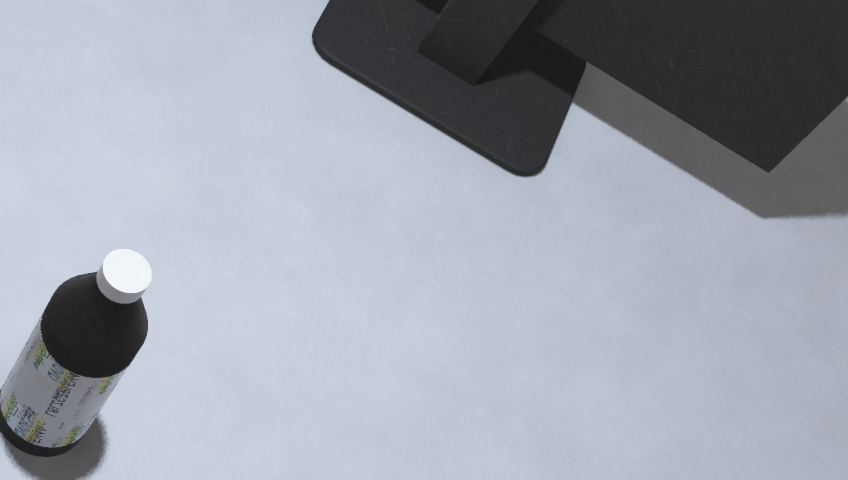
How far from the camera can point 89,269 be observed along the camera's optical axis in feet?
4.466

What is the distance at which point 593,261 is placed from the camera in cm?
156.6

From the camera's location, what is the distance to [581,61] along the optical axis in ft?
5.465

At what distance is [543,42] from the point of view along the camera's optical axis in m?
1.658

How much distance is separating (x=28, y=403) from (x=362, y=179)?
0.379 metres

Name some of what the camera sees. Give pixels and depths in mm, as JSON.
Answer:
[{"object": "bottle", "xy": [76, 356], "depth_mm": 1166}]

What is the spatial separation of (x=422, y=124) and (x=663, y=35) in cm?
20.6

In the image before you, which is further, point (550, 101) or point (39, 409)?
point (550, 101)

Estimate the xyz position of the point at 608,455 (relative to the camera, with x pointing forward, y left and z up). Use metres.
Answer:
(1.470, -0.140, -0.164)

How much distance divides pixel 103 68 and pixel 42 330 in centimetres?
33.2

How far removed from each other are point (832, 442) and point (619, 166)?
288mm

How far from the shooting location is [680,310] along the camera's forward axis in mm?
1579

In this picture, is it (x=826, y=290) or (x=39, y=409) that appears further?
(x=826, y=290)

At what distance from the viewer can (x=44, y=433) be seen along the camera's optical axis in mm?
1244

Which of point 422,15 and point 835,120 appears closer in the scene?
point 422,15

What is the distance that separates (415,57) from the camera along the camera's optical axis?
1586mm

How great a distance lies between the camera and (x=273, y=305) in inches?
55.57

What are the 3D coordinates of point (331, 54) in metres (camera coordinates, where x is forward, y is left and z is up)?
(1.549, 0.074, 0.149)
